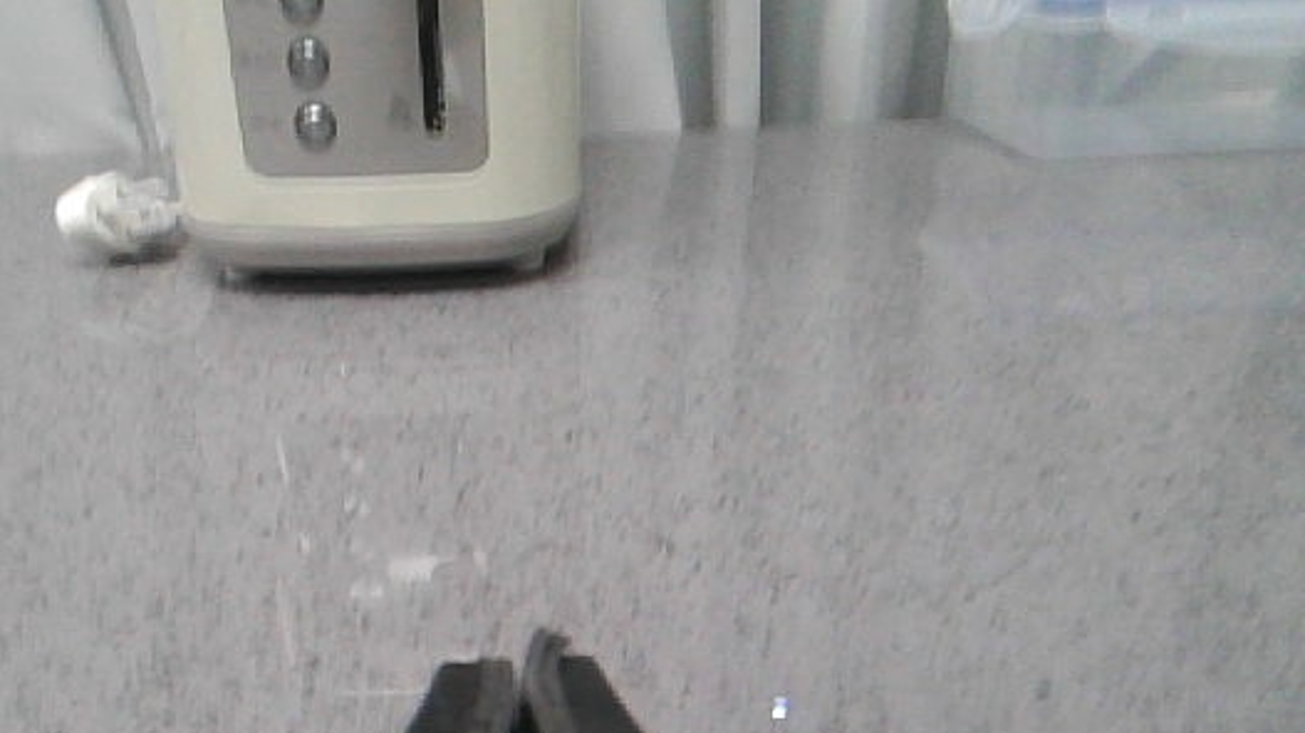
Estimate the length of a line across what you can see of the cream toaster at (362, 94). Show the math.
Actual span ≈ 14.1 cm
Edges: (167, 94), (578, 94)
Span in the image = 578 - 167 = 411 px
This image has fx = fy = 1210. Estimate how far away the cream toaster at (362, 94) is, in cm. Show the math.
Depth = focal length × actual span / span in the image = 1210 × 14.1 / 411 = 41.5 cm
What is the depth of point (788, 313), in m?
0.412
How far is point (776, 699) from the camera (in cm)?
23.1
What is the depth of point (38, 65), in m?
0.642
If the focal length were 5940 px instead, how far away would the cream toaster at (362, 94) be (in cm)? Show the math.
Depth = focal length × actual span / span in the image = 5940 × 14.1 / 411 = 203.8 cm
